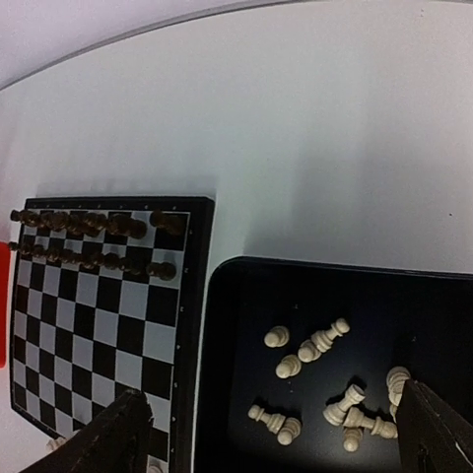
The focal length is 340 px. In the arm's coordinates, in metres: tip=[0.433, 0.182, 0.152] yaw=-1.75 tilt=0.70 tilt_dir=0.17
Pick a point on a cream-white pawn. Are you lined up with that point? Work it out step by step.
Cream-white pawn: pixel (334, 413)
Spot straight below the gripper: (330, 347)
Offset right in the image ≈ 0.004 m
Offset up in the image ≈ -0.049 m
Image right, in the arm's axes = (cos(yaw), sin(yaw)) = (cos(-1.75), sin(-1.75)) = (-0.178, -0.984)
Image up, in the arm's axes = (-sin(yaw), cos(yaw)) = (0.984, -0.178)
Move = offset right × image right + offset up × image up = 0.004 × (-0.178, -0.984) + (-0.049) × (0.984, -0.178) = (-0.049, 0.005) m
Goal = tip + move = (0.433, 0.182) + (-0.049, 0.005) = (0.384, 0.187) m
Length of the move = √((-0.049)² + 0.005²) = 0.049 m
Lined up (within 0.02 m)? 0.049 ≥ 0.02, so no
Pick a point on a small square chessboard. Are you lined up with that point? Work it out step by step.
Small square chessboard: pixel (98, 332)
Spot straight below the gripper: (330, 347)
Offset right in the image ≈ -0.217 m
Offset up in the image ≈ 0.000 m
Image right, in the arm's axes = (cos(yaw), sin(yaw)) = (cos(-1.75), sin(-1.75)) = (-0.178, -0.984)
Image up, in the arm's axes = (-sin(yaw), cos(yaw)) = (0.984, -0.178)
Move = offset right × image right + offset up × image up = -0.217 × (-0.178, -0.984) + 0.000 × (0.984, -0.178) = (0.039, 0.214) m
Goal = tip + move = (0.433, 0.182) + (0.039, 0.214) = (0.472, 0.396) m
Length of the move = √(0.039² + 0.214²) = 0.218 m
Lined up (within 0.02 m)? 0.218 ≥ 0.02, so no
